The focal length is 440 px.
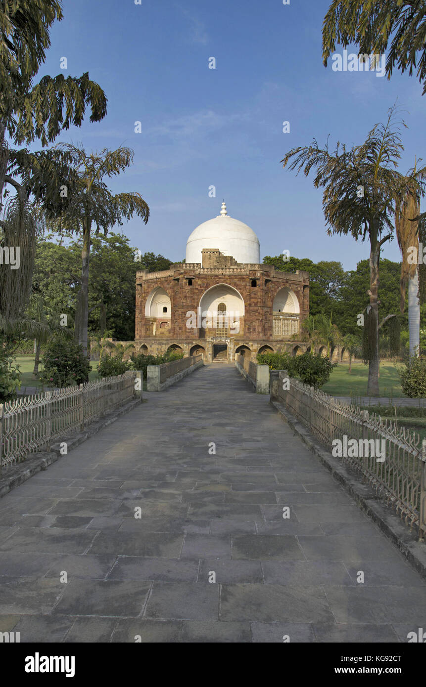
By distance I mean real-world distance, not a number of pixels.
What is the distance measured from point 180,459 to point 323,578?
3624 millimetres

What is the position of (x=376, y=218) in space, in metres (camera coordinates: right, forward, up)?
(5.37, 14.52, 4.11)

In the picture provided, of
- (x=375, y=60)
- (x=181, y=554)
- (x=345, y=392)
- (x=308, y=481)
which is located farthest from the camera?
(x=345, y=392)

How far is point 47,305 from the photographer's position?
2216 centimetres

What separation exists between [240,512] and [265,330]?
40.9m

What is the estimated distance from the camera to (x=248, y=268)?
45.3 metres

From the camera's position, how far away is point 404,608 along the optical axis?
289 cm

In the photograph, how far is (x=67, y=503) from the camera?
476cm

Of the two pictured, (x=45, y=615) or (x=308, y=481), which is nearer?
(x=45, y=615)

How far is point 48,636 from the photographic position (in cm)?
255

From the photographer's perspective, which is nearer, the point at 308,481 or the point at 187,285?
the point at 308,481

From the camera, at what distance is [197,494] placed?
5070 mm

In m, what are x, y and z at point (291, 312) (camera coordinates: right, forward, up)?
(9.01, 50.50, 3.60)

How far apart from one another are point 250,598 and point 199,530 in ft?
3.87

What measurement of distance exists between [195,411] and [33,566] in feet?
26.6

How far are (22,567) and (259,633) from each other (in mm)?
1881

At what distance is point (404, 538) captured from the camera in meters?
3.72

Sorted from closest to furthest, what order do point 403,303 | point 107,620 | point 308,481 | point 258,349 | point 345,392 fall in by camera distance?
point 107,620 < point 308,481 < point 403,303 < point 345,392 < point 258,349

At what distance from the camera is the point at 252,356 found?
142 feet

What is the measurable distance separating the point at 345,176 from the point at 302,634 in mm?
14098

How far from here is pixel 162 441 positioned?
26.0 feet

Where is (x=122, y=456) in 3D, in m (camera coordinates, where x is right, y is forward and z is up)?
(-1.40, 6.80, -1.75)
